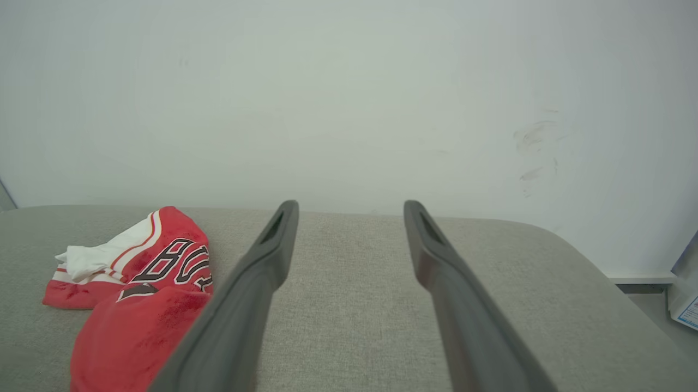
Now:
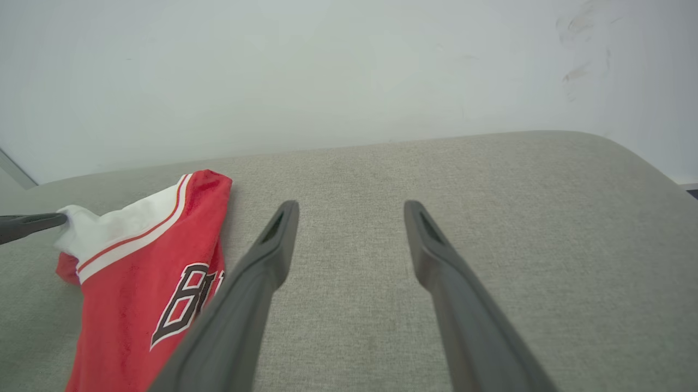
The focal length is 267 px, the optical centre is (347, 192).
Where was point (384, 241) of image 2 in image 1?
[363, 304]
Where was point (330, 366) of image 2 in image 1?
out of view
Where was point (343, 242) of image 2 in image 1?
[328, 301]
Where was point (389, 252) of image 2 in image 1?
[367, 314]
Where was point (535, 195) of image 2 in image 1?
[490, 276]
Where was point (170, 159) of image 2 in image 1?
[162, 200]
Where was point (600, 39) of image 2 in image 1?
[548, 151]
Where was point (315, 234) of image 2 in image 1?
[303, 292]
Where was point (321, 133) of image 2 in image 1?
[312, 196]
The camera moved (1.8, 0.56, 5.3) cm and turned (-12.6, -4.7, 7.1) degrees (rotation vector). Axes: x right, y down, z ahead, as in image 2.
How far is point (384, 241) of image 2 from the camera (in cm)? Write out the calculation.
In image 1: (363, 304)
Lens distortion: small
With the camera's turn undone = (363, 304) rotated by (12.6, 4.7, -7.1) degrees = (393, 237)
Shift in x = 393 − 384 = 9 px, too small to triangulate
Depth ≈ 24.7 cm
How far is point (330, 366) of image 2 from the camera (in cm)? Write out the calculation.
In image 1: out of view, so can't triangulate
Depth ≈ 17.7 cm
